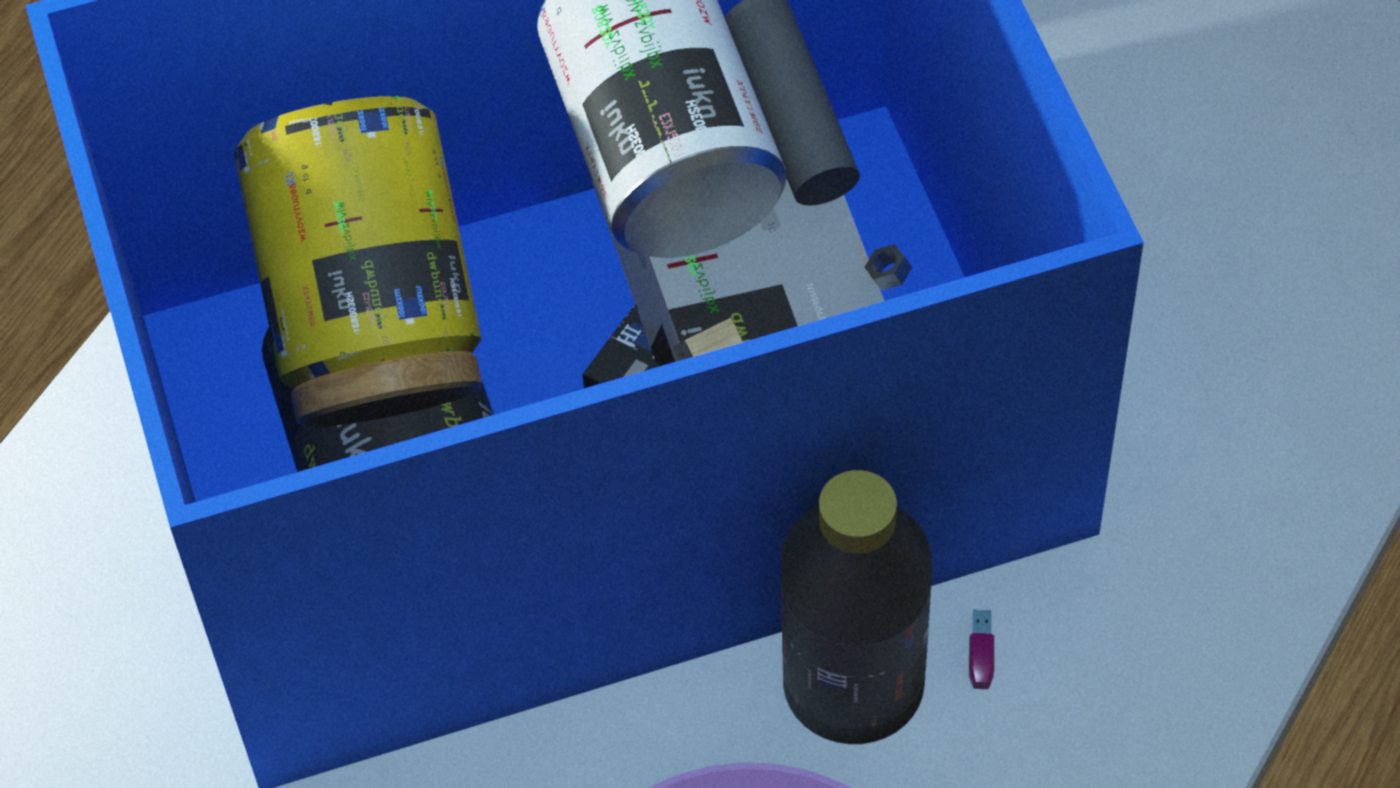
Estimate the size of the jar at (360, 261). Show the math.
Physical size ≈ 13.0 cm
Endpoints: (328, 103), (392, 415)
Apparent size = sqrt((392 - 328)^2 + (415 - 103)^2) = 318 px
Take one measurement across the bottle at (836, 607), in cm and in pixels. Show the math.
Physical size ≈ 5.9 cm
Endpoints: (781, 607), (929, 607)
Apparent size = 929 - 781 = 148 px
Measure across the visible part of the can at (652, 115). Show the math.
Physical size ≈ 7.3 cm
Endpoints: (579, 143), (749, 80)
Apparent size = sqrt((749 - 579)^2 + (143 - 80)^2) = 181 px
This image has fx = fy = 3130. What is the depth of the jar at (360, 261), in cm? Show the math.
Distance = focal length * physical size / apparent size = 3130 * 13.0 / 318 = 128.0 cm
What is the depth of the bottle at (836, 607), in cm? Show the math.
Distance = focal length * physical size / apparent size = 3130 * 5.9 / 148 = 124.8 cm
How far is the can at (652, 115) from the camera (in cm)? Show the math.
Distance = focal length * physical size / apparent size = 3130 * 7.3 / 181 = 126.2 cm
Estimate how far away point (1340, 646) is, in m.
2.35
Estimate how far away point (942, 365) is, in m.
1.22
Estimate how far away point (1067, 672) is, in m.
1.34
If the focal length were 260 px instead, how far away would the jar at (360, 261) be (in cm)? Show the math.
Distance = focal length * physical size / apparent size = 260 * 13.0 / 318 = 10.6 cm
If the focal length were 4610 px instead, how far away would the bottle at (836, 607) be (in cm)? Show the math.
Distance = focal length * physical size / apparent size = 4610 * 5.9 / 148 = 183.8 cm
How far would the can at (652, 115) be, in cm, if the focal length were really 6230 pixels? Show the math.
Distance = focal length * physical size / apparent size = 6230 * 7.3 / 181 = 251.3 cm
